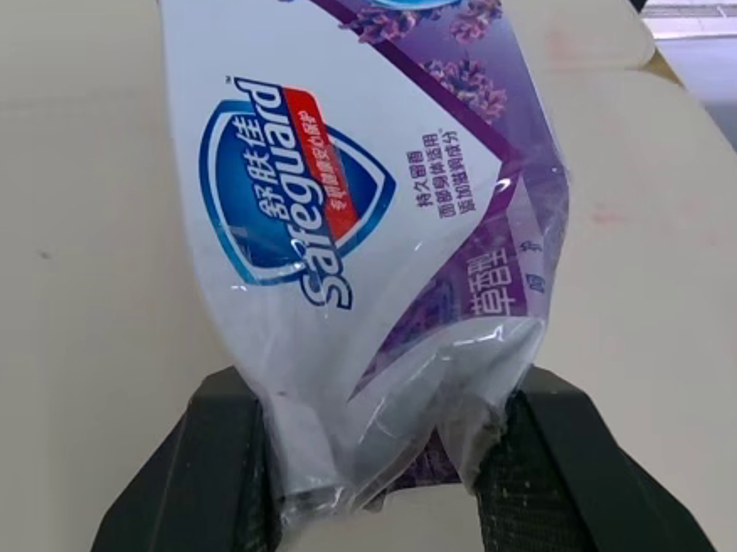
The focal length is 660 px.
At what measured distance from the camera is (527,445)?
7.4cm

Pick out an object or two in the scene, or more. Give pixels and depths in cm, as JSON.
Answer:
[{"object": "crumpled purple-and-white soap pack", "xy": [352, 211], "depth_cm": 9.0}]

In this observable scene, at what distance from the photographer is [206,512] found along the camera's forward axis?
0.195ft

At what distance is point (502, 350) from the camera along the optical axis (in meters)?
0.082

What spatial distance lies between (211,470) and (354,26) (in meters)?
0.076

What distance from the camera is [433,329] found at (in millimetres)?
82

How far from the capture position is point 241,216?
3.42 inches

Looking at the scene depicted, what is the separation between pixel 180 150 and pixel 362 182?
26mm

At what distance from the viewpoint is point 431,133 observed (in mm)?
99

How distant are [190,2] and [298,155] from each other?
0.038 m

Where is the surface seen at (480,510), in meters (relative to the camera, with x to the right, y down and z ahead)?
(0.015, 0.032, 0.089)

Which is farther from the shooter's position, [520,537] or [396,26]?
[396,26]

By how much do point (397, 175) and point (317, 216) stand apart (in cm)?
1.3

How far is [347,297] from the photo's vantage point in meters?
0.084

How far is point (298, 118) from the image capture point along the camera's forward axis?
97mm

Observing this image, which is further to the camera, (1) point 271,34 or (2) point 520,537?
(1) point 271,34

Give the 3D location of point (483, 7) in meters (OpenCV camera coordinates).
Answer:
(0.019, -0.045, 0.117)
